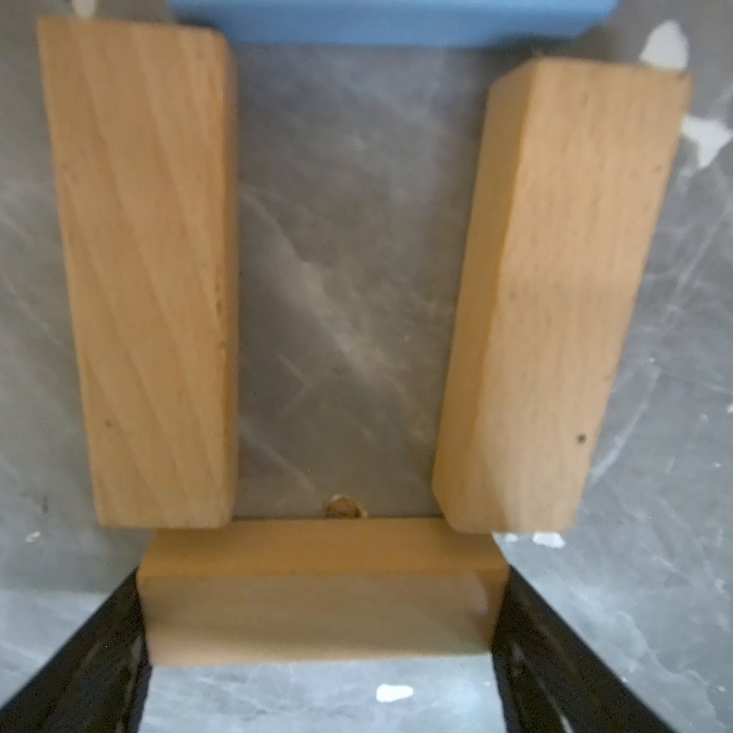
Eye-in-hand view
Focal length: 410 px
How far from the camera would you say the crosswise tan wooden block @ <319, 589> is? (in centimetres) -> About 8cm
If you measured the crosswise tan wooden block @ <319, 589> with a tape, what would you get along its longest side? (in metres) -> About 0.07m
